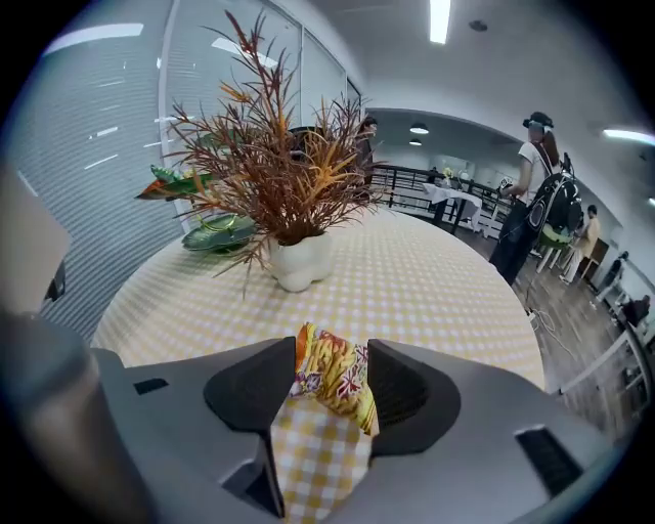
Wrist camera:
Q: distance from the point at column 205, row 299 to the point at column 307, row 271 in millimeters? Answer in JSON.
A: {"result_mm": 178}
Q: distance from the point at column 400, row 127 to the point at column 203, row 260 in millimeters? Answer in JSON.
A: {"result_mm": 4291}
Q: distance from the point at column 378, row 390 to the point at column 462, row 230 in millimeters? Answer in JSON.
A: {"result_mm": 3864}
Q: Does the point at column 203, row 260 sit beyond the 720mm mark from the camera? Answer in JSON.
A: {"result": false}
